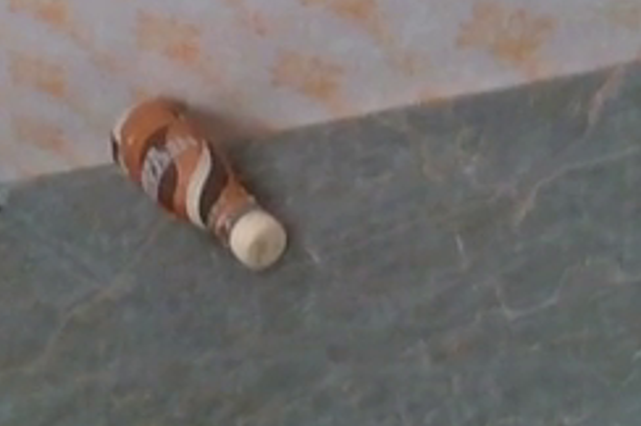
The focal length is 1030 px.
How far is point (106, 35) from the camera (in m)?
0.69
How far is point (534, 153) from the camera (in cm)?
56.3
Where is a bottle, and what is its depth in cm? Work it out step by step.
Location: (158, 145)
Opposite edges: (174, 214), (224, 164)
Size in the image = sqrt((224 - 174)^2 + (214 - 164)^2) = 71 px
Actual size: about 4.6 cm
Depth = focal length * actual size / size in the image = 1030 * 4.6 / 71 = 66.7 cm
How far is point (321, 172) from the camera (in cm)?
66.2
